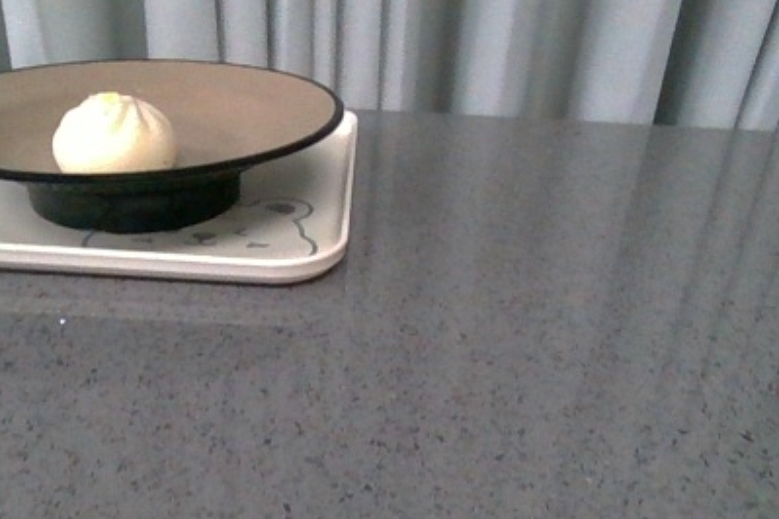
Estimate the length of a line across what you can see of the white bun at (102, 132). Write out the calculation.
True size ≈ 5.7 cm
Edge pixels: (55, 132), (172, 132)
Size in the image = 172 - 55 = 117 px
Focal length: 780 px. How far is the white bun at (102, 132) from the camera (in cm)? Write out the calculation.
Distance = focal length · true size / size in the image = 780 · 5.7 / 117 = 38.0 cm
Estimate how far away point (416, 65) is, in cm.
62.2
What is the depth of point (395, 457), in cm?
25.4
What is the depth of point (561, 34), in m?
0.621
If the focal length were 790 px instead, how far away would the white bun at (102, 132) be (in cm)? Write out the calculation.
Distance = focal length · true size / size in the image = 790 · 5.7 / 117 = 38.5 cm
